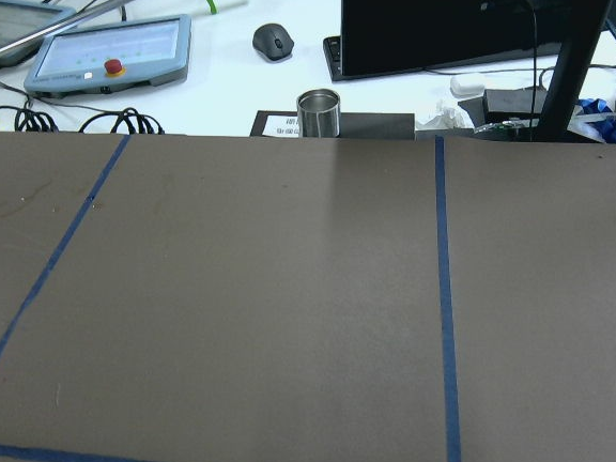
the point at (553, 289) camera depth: 0.429 meters
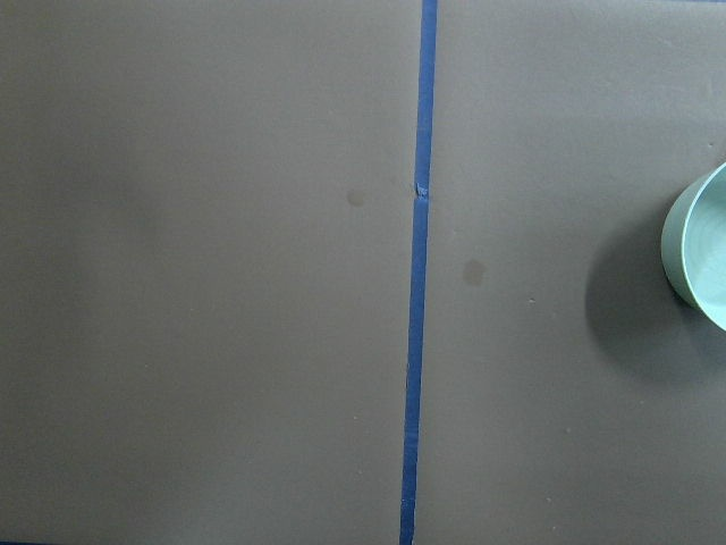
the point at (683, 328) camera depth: 0.354 meters
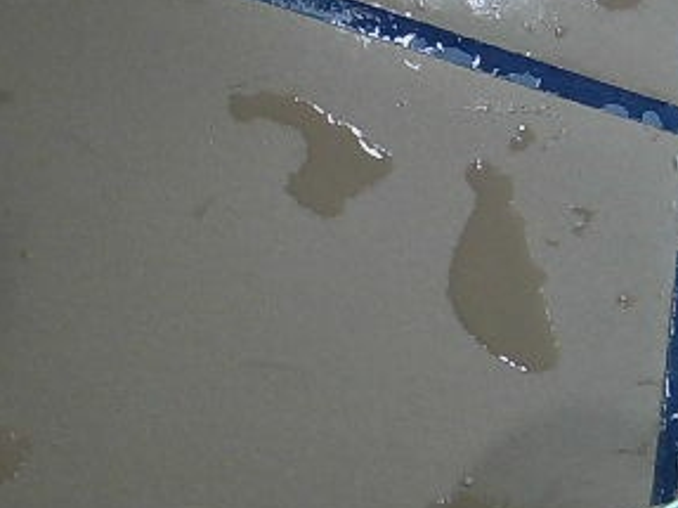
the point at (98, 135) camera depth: 0.307 meters
